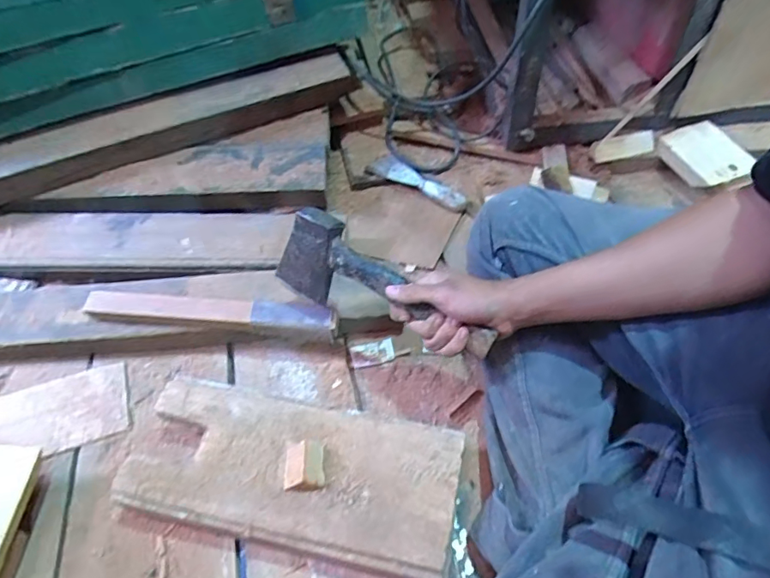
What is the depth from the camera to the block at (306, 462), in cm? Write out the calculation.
Edge pixels: (305, 439), (305, 489)
Actual span across the view ~ 5.0 cm
Apparent span = 489 - 439 = 50 px
Focal length ~ 480 px
Depth = focal length * actual span / apparent span = 480 * 5.0 / 50 = 48.0 cm
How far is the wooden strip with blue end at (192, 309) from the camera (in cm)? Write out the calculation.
Edge pixels: (85, 302), (335, 319)
Actual span across the view ~ 32.4 cm
Apparent span = sqrt((335 - 85)**2 + (319 - 302)**2) = 251 px
Depth = focal length * actual span / apparent span = 480 * 32.4 / 251 = 62.0 cm
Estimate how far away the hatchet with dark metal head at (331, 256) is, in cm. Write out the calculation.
Edge pixels: (289, 235), (487, 355)
Actual span across the view ~ 25.3 cm
Apparent span = sqrt((487 - 289)**2 + (355 - 235)**2) = 232 px
Depth = focal length * actual span / apparent span = 480 * 25.3 / 232 = 52.3 cm
